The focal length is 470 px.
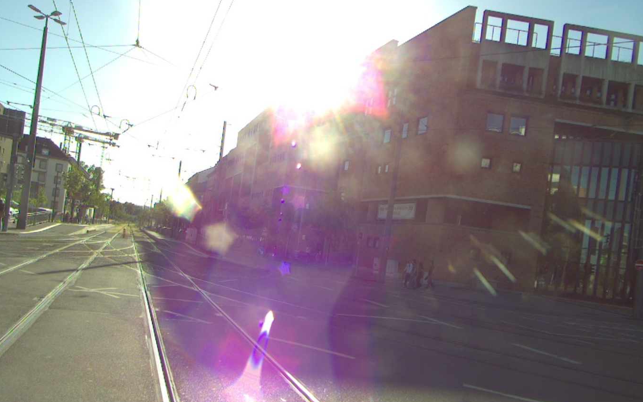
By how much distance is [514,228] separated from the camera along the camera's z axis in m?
38.6

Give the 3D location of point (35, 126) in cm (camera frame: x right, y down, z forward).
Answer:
(-1949, -491, 3072)

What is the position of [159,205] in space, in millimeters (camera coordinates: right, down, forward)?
(-25263, 554, 70949)

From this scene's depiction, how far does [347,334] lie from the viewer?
334 inches

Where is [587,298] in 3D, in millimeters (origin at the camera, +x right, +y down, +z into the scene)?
(19302, 6929, 35967)

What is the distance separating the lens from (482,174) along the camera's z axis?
36.6m

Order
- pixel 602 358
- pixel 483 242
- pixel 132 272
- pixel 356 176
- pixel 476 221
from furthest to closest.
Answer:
pixel 356 176 > pixel 476 221 > pixel 483 242 > pixel 132 272 > pixel 602 358

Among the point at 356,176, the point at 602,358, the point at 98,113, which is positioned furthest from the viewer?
the point at 356,176

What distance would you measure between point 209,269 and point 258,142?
5875 centimetres

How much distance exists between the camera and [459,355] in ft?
27.0

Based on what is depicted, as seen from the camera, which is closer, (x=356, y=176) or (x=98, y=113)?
(x=98, y=113)

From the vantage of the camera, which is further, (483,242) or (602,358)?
(483,242)

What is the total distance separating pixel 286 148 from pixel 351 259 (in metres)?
18.4

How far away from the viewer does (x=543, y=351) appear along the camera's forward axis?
986 centimetres

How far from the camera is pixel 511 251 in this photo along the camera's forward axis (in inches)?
1441

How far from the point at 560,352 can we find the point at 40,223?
1537 inches

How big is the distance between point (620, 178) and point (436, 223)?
13.2 meters

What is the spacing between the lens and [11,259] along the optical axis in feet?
40.7

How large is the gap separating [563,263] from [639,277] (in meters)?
4.94

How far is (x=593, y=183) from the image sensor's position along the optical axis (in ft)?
121

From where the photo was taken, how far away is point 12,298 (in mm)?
7144

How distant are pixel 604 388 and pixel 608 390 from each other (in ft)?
0.64

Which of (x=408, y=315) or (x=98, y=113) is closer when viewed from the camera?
(x=408, y=315)
